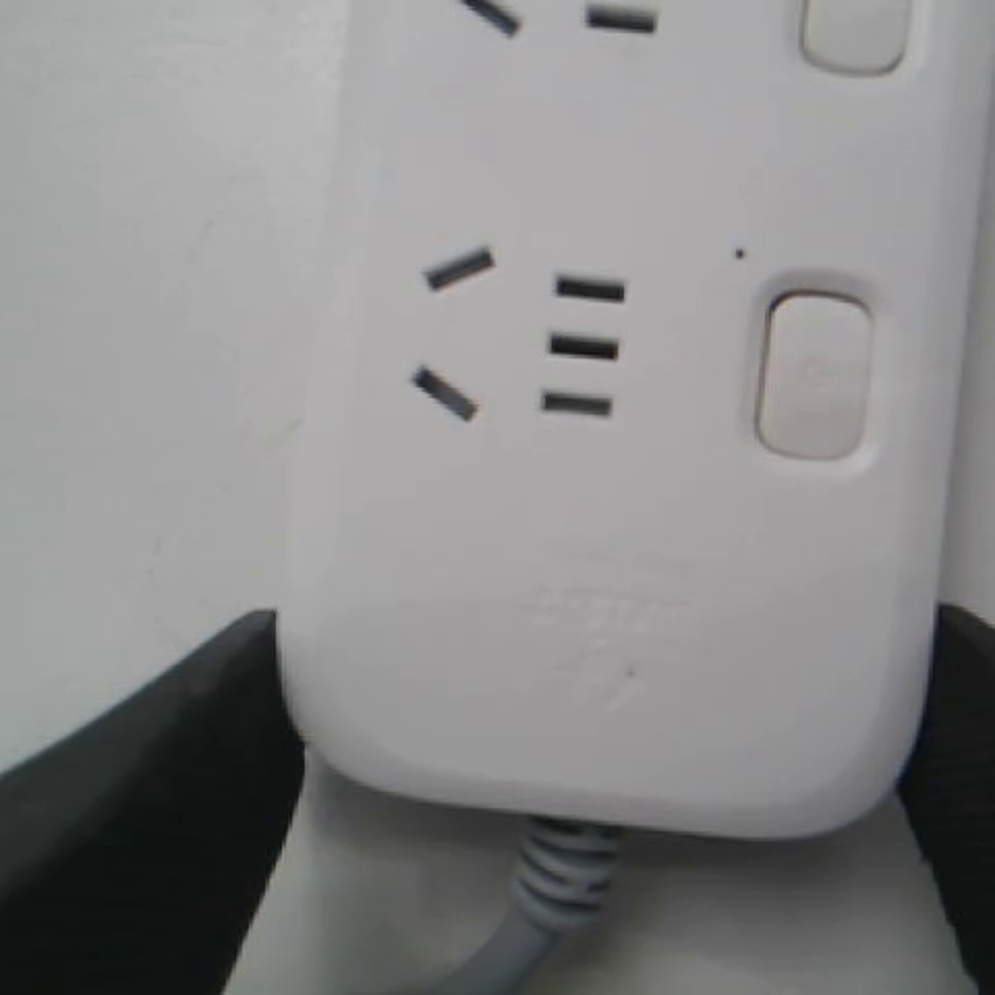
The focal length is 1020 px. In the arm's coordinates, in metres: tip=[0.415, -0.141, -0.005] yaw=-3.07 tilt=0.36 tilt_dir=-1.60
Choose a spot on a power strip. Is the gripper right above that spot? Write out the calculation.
Power strip: at (618, 539)
Spot straight below the gripper: (607, 723)
Offset right in the image ≈ 0.001 m
Offset up in the image ≈ 0.023 m
Image right, in the arm's axes = (cos(yaw), sin(yaw)) = (cos(-3.07), sin(-3.07)) = (-0.997, -0.072)
Image up, in the arm's axes = (-sin(yaw), cos(yaw)) = (0.072, -0.997)
Move = offset right * image right + offset up * image up = 0.001 * (-0.997, -0.072) + 0.023 * (0.072, -0.997) = (0.001, -0.023) m
Target = tip + move = (0.415, -0.141) + (0.001, -0.023) = (0.416, -0.164) m
Distance to move = sqrt(0.001^2 + (-0.023)^2) = 0.023 m
Lined up (within 0.02 m)? 0.023 >= 0.02, so no
